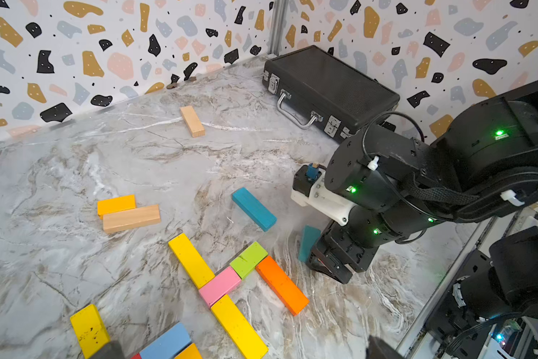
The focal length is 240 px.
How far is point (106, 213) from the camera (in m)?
0.406
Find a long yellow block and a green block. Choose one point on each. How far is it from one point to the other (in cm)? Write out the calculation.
Long yellow block: pixel (87, 323), depth ≈ 31.9 cm
Green block: pixel (254, 253), depth ≈ 39.4 cm
Difference in the image plane ≈ 23.3 cm
Depth difference = 39.4 - 31.9 = 7.5 cm
Total distance = sqrt(difference in the image plane^2 + depth difference^2) = sqrt(23.3^2 + 7.5^2) = 24.5 cm
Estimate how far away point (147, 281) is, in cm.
36.9
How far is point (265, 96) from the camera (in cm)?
65.9
